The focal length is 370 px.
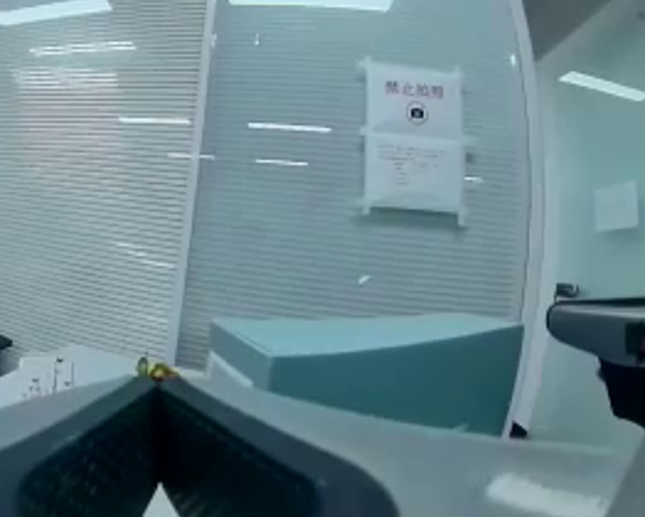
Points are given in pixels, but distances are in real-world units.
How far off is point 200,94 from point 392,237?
739mm

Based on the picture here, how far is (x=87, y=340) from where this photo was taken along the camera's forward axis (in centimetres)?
106.1

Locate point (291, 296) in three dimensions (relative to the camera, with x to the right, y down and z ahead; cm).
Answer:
(-8.8, 11.4, 115.2)

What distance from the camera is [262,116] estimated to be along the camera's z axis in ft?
3.649

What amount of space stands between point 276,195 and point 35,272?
875 mm

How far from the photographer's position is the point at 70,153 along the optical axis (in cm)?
102.1

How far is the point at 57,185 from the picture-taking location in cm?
102.0

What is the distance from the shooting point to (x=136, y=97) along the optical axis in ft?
3.431

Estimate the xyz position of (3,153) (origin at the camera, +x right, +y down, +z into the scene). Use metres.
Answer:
(-1.137, -0.369, 0.977)

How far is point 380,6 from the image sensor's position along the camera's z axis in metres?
1.153

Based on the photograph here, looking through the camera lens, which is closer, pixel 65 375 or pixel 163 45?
pixel 65 375

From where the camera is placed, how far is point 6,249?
3.277ft

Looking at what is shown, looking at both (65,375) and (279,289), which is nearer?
(65,375)

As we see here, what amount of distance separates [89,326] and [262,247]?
628mm

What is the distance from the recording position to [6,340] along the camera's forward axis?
3.182 ft

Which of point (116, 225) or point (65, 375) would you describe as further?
point (116, 225)

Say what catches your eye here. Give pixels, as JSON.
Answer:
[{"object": "box", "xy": [370, 365]}]

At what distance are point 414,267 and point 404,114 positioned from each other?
1.496ft
